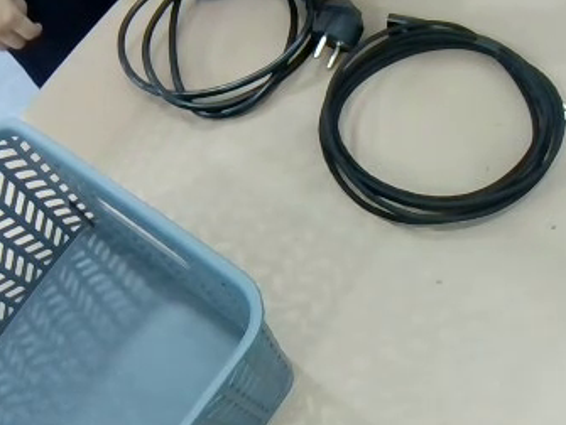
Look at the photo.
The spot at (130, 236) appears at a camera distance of 38 centimetres.
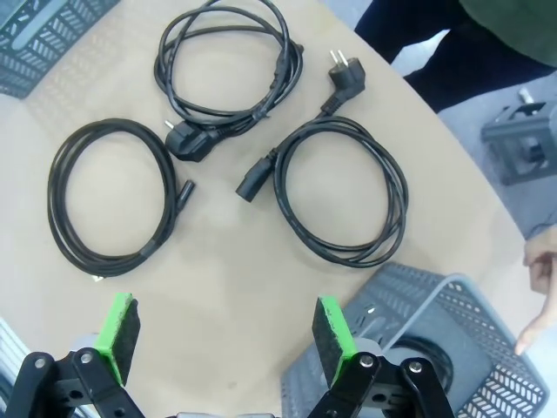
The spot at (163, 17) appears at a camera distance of 32 centimetres.
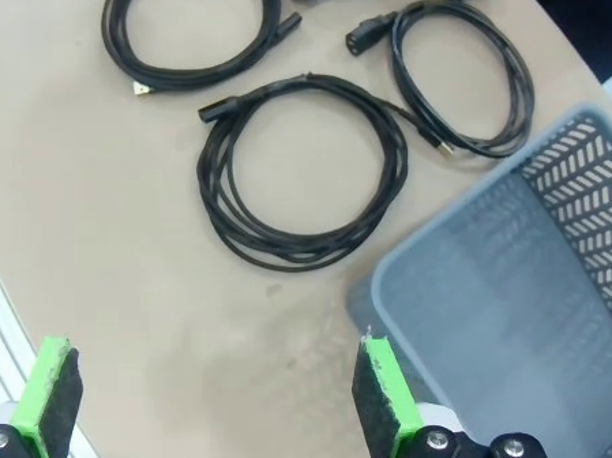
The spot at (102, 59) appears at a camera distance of 40 centimetres.
